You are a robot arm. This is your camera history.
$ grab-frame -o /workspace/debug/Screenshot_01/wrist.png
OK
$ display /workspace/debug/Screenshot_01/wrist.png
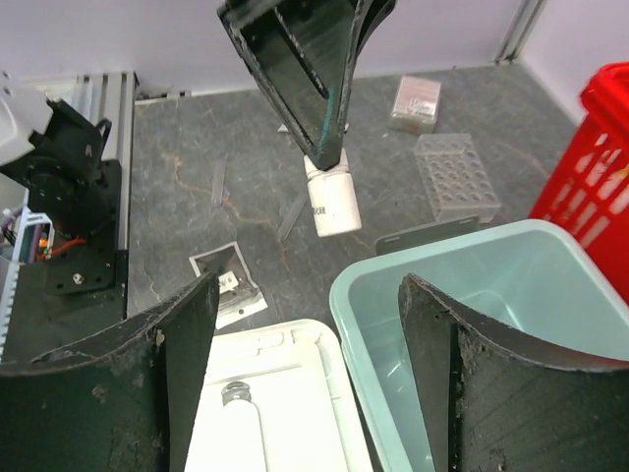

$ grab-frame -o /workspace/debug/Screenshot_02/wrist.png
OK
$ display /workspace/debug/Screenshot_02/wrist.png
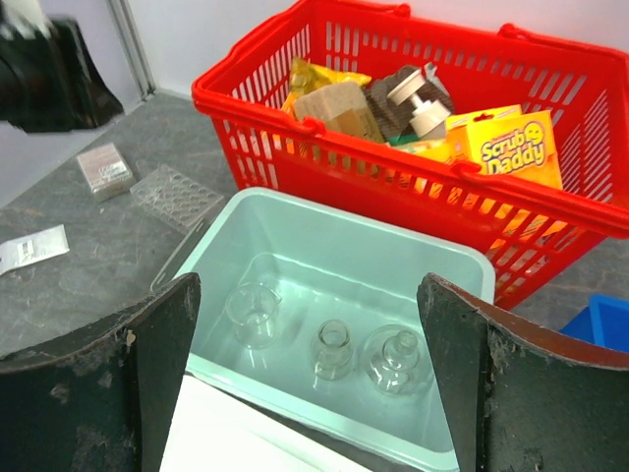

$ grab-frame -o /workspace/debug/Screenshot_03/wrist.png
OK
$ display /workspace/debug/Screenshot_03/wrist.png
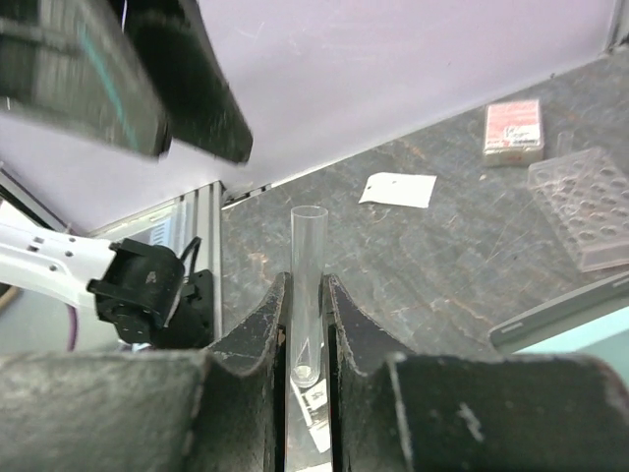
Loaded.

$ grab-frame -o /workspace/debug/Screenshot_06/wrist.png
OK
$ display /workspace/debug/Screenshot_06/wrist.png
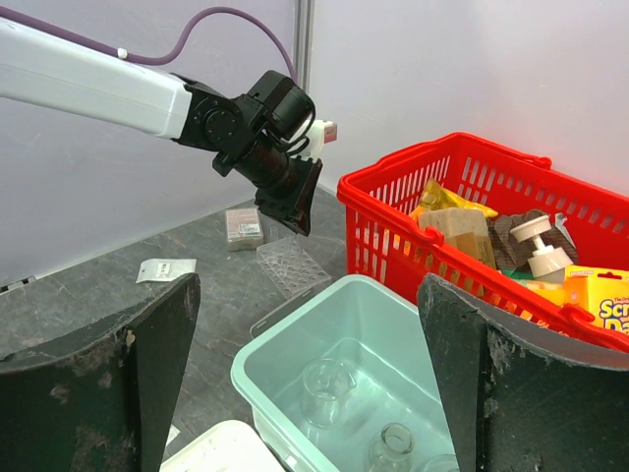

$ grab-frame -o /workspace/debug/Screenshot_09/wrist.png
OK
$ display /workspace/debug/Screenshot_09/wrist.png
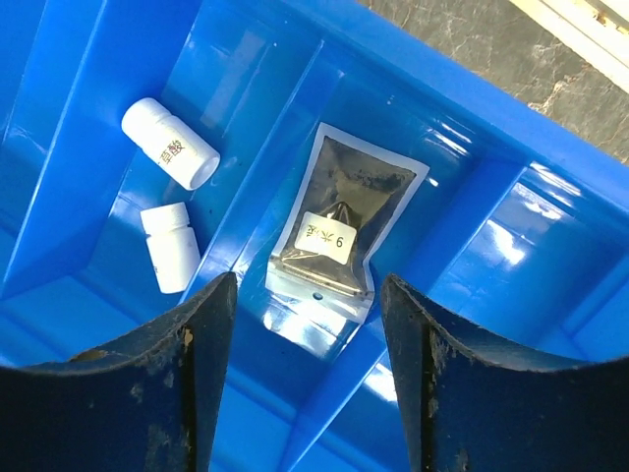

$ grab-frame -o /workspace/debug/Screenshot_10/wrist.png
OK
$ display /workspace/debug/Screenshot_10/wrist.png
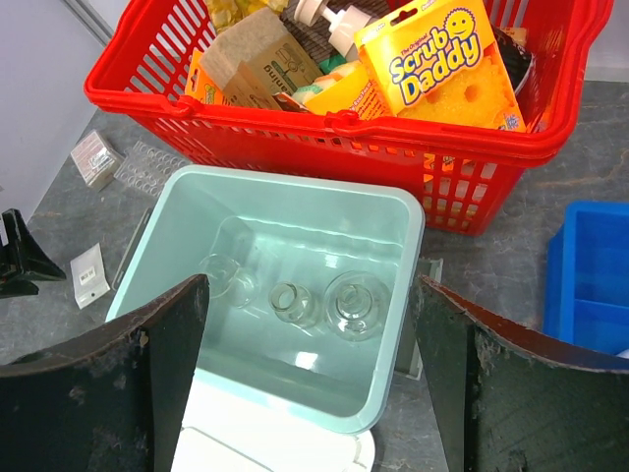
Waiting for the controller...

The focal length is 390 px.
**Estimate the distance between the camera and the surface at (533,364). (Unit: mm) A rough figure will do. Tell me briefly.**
The camera is 68 millimeters from the surface at (533,364).

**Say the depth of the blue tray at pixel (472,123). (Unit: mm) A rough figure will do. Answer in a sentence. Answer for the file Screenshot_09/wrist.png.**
The camera is 115 millimeters from the blue tray at pixel (472,123).

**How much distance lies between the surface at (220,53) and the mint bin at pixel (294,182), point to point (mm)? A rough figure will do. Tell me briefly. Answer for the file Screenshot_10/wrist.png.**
Somewhere around 155 millimeters.

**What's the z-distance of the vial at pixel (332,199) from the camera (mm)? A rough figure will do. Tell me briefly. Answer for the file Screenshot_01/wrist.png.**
Roughly 203 millimeters.

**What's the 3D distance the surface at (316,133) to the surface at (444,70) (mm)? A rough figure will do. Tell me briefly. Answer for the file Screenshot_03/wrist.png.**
The distance is about 232 millimeters.

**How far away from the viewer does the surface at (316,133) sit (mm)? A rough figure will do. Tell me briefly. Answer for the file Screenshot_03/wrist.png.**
The camera is 666 millimeters from the surface at (316,133).

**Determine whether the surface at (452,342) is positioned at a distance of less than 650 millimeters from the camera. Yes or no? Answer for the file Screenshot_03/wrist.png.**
Yes.

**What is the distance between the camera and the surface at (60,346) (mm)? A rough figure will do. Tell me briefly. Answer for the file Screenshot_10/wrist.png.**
The depth is 85 millimeters.

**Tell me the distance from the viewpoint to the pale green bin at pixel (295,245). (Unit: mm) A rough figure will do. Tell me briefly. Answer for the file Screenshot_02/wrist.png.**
Maybe 484 millimeters.

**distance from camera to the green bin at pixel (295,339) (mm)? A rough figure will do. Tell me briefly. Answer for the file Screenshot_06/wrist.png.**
Looks like 439 millimeters.

